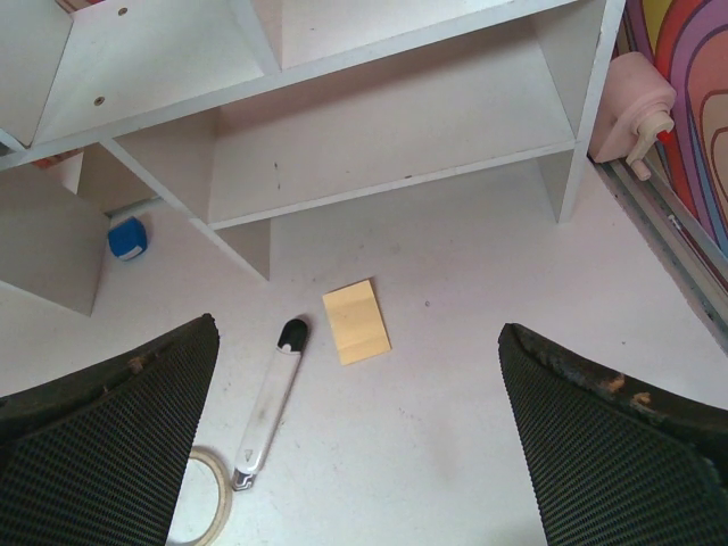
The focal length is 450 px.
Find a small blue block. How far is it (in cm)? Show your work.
Position in the image: (127, 238)
Endpoints: (110, 248), (144, 231)
Span in pixels = √((144 − 110)² + (248 − 231)²) = 38 px
Real span ≈ 4.8 cm
Distance from the camera = focal length × real span ÷ span in pixels = 450 × 4.8 ÷ 38 = 56.8 cm
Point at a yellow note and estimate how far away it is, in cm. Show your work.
Position in the image: (353, 309)
Endpoints: (345, 288), (366, 357)
Span in pixels = √((366 − 345)² + (357 − 288)²) = 72 px
Real span ≈ 7.5 cm
Distance from the camera = focal length × real span ÷ span in pixels = 450 × 7.5 ÷ 72 = 46.9 cm
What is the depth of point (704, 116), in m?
0.39
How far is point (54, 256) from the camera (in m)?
0.53
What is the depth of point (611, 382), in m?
0.09
